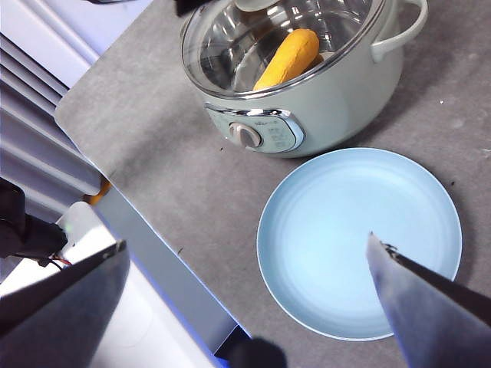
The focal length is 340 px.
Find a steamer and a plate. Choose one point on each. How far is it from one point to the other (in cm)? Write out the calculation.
Steamer: at (322, 100), depth ≈ 34.2 cm
Plate: at (360, 241), depth ≈ 35.9 cm
Offset in the image plane ≈ 14.9 cm
Depth offset = 35.9 - 34.2 = 1.7 cm
Total distance = sqrt(offset in the image plane^2 + depth offset^2) = sqrt(14.9^2 + 1.7^2) = 15.0 cm
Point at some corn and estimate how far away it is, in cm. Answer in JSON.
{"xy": [288, 57], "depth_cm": 41.8}
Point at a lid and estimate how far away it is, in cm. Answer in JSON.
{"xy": [231, 46], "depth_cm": 47.1}
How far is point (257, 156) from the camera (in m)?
0.476
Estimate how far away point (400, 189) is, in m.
0.367
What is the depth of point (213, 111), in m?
0.392
